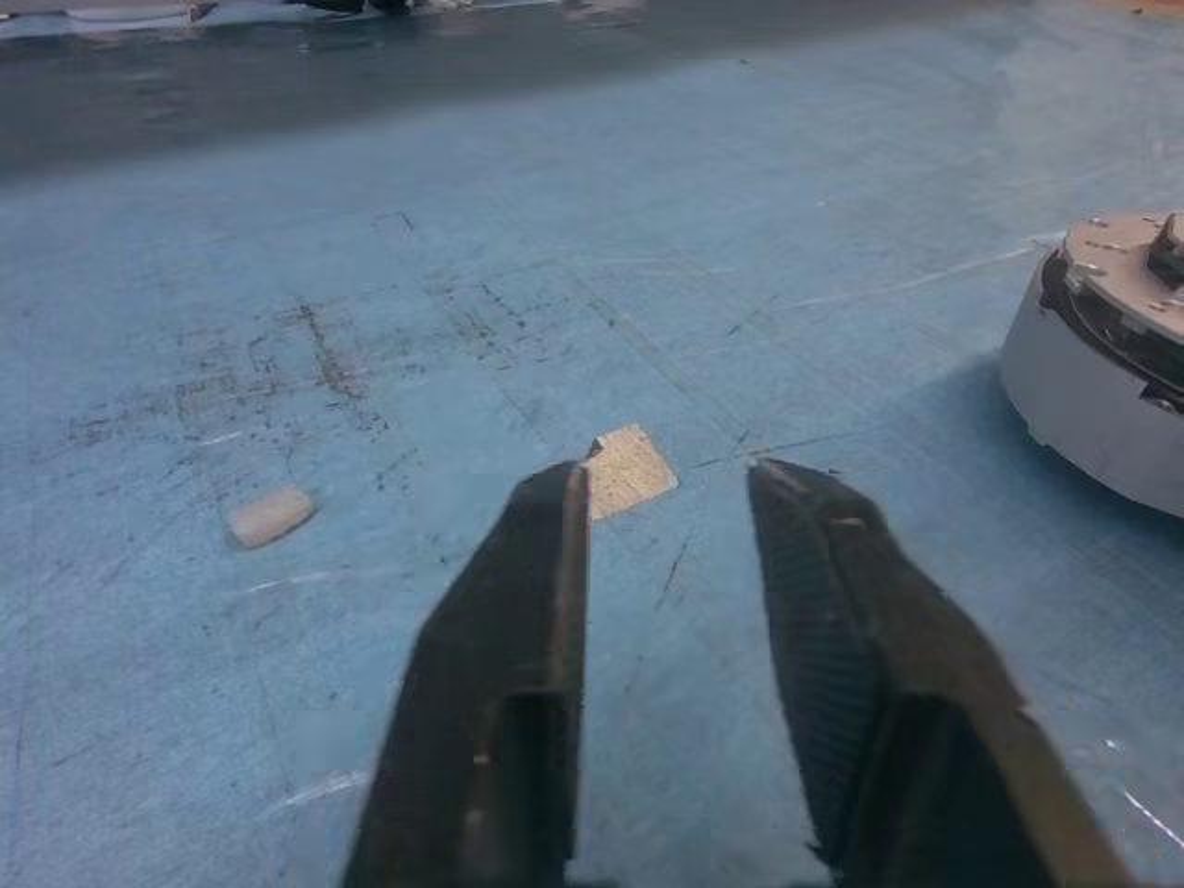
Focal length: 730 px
How long is the small crumb seen at (269,515) in reality?
approximately 1.9 cm
From this vantage point, how far off is the small crumb seen at (269,515)?
approximately 16.3 cm
